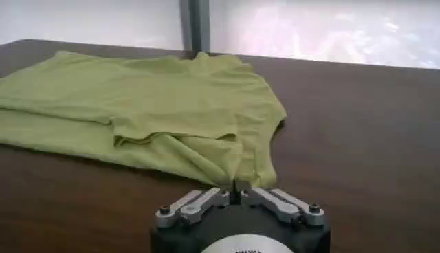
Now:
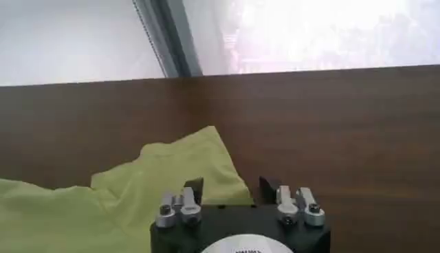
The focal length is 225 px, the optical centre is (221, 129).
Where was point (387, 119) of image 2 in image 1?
[317, 78]
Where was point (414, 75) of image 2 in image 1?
[336, 67]
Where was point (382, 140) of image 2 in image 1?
[312, 83]
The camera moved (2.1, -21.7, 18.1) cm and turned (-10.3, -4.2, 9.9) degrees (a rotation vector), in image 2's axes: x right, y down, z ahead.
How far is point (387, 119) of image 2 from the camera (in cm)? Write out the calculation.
Match in image 1: (317, 78)
Lens distortion: small
With the camera's turn undone = (317, 78) rotated by (10.3, 4.2, -9.9) degrees = (329, 11)
Shift in y = 11 − 119 = -108 px
Pixels from centre = 11 − 129 = -118 px
Depth = (focal length × move down − pixels from centre × move ahead) ÷ shift = (225 × (-21.7) − (-118) × 18.1) ÷ (-108) = (-4882.5 − (-2135.8)) ÷ (-108) = -2746.7 ÷ (-108) = 25.4 cm
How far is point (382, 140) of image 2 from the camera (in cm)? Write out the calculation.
Match in image 1: (312, 83)
Lens distortion: small
With the camera's turn undone = (312, 83) rotated by (10.3, 4.2, -9.9) degrees = (324, 18)
Shift in y = 18 − 140 = -122 px
Pixels from centre = 18 − 129 = -111 px
Depth = (focal length × move down − pixels from centre × move ahead) ÷ shift = (225 × (-21.7) − (-111) × 18.1) ÷ (-122) = (-4882.5 − (-2009.1)) ÷ (-122) = -2873.4 ÷ (-122) = 23.6 cm
